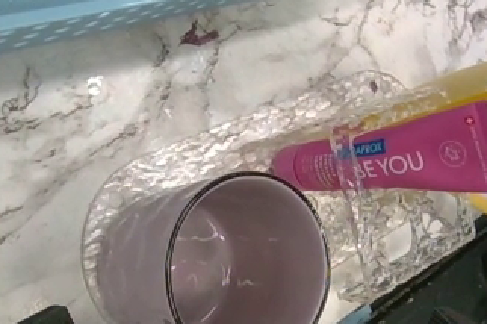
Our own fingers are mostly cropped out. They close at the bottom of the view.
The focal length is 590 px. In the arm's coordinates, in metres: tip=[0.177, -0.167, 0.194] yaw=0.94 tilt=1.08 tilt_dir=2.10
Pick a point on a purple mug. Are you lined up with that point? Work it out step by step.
Purple mug: at (212, 268)
Spot straight below the gripper: (43, 305)
Error right in the picture ≈ 0.090 m
Error up in the picture ≈ 0.020 m
Picture right, in the arm's axes = (cos(yaw), sin(yaw)) = (cos(0.94), sin(0.94)) = (0.590, 0.808)
Picture up, in the arm's axes = (-sin(yaw), cos(yaw)) = (-0.808, 0.590)
Move = error right × picture right + error up × picture up = 0.090 × (0.590, 0.808) + 0.020 × (-0.808, 0.590) = (0.037, 0.085) m
New position = tip + move = (0.177, -0.167) + (0.037, 0.085) = (0.214, -0.082) m
Length of the move = √(0.037² + 0.085²) = 0.093 m
Lined up (within 0.02 m)? 0.093 ≥ 0.02, so no
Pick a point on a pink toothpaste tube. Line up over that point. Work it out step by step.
Pink toothpaste tube: at (449, 149)
Spot straight below the gripper: (43, 305)
Error right in the picture ≈ 0.145 m
Error up in the picture ≈ 0.073 m
Picture right, in the arm's axes = (cos(yaw), sin(yaw)) = (cos(0.94), sin(0.94)) = (0.590, 0.808)
Picture up, in the arm's axes = (-sin(yaw), cos(yaw)) = (-0.808, 0.590)
Move = error right × picture right + error up × picture up = 0.145 × (0.590, 0.808) + 0.073 × (-0.808, 0.590) = (0.027, 0.160) m
New position = tip + move = (0.177, -0.167) + (0.027, 0.160) = (0.204, -0.007) m
Length of the move = √(0.027² + 0.160²) = 0.162 m
Already lined up (within 0.02 m)? 0.162 ≥ 0.02, so no
